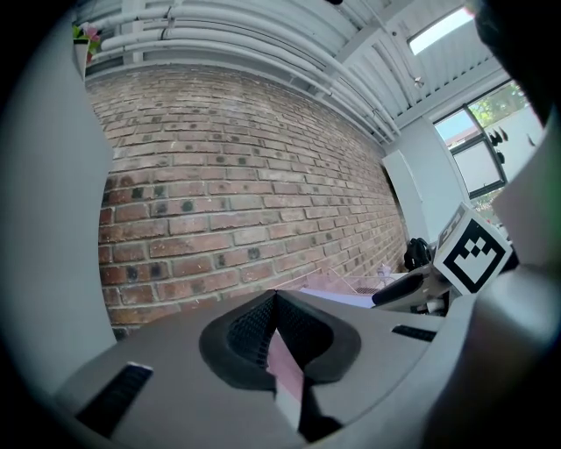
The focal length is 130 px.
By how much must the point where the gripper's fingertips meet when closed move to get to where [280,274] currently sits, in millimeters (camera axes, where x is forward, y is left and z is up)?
(328, 2, -120)

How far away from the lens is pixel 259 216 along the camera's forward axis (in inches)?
17.89

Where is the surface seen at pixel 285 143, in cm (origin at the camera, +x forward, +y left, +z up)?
(62.0, -3.6, 42.0)

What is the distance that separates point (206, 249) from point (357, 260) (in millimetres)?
728

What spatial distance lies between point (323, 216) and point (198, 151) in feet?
1.947

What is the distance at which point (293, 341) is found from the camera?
78 mm

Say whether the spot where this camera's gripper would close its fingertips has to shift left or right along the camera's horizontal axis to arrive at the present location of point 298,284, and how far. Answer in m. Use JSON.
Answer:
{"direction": "right", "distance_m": 0.066}

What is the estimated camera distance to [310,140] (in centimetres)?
73.8

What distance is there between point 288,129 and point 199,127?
48.4 cm

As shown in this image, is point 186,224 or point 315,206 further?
point 315,206

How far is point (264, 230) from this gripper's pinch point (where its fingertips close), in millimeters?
348

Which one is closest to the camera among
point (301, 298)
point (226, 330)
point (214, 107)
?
point (226, 330)

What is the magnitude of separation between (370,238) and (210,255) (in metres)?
0.923

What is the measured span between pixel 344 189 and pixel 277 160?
1.528ft

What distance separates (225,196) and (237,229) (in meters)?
0.116

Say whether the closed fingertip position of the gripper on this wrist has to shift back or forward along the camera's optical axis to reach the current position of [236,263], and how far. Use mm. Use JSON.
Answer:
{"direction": "forward", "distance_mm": 271}

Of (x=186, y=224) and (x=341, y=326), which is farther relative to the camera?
(x=186, y=224)

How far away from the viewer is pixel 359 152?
114.1cm

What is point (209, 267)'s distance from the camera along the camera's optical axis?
0.344 m

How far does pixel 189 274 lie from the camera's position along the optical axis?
314mm

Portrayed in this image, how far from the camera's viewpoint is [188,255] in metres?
0.325

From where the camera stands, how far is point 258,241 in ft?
1.416

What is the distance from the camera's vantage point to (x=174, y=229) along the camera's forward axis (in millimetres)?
322

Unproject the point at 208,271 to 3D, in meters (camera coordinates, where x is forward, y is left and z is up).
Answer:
(0.340, 0.199, -0.134)

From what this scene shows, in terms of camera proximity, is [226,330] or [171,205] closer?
[226,330]

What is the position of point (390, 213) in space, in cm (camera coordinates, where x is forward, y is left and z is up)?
(113.8, -117.3, 11.5)

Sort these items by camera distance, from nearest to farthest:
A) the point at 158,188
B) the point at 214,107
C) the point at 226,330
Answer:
the point at 226,330, the point at 158,188, the point at 214,107
